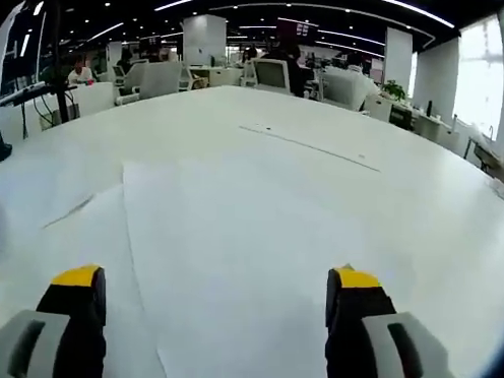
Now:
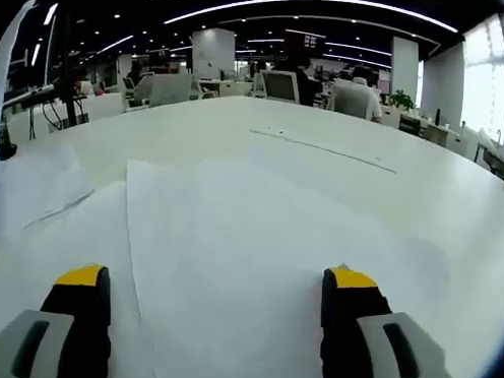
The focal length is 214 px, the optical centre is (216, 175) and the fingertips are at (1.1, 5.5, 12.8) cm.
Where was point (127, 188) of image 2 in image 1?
[124, 190]
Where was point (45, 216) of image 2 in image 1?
[47, 224]
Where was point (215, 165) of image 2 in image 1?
[207, 167]
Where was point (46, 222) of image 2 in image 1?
[49, 229]
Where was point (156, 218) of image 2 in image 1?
[153, 223]
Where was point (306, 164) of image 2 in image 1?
[293, 165]
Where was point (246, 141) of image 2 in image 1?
[236, 138]
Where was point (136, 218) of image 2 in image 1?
[134, 223]
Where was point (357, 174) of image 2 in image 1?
[342, 175]
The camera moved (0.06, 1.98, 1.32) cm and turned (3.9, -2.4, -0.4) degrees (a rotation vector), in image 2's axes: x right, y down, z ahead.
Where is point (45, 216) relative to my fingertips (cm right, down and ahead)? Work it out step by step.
Same point in image 1: (47, 224)
Lens distortion: large, but it has little effect on this depth
Without the rotation = (47, 224) rotated by (-3.9, 2.4, 0.4) degrees = (58, 237)
Shift in y = 237 - 216 = 21 px
Pixels from centre = 237 - 175 = 62 px
Depth = (focal length * move down - pixels from centre * move ahead) / shift = (214 * 1.98 - 62 * 1.32) / 21 = (423.72 - 81.84) / 21 = 341.88 / 21 = 16.3 cm
Right of the camera ~ -17.3 cm
Down from the camera ~ 4.2 cm
Offset = (right, down, depth) - fingertips = (-17.3, 4.2, 16.3) - (1.1, 5.5, 12.8) = (-18.4, -1.3, 3.5) cm
Between the fingers? no
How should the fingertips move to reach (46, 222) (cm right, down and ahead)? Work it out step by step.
Same point in image 1: (49, 229)
Lens distortion: too large to triangulate
Estimated depth ~ 15.1 cm
Right of the camera ~ -16.0 cm
Down from the camera ~ 4.4 cm
Offset = (right, down, depth) - fingertips = (-16.0, 4.4, 15.1) - (1.1, 5.5, 12.8) = (-17.1, -1.1, 2.3) cm
Between the fingers? no
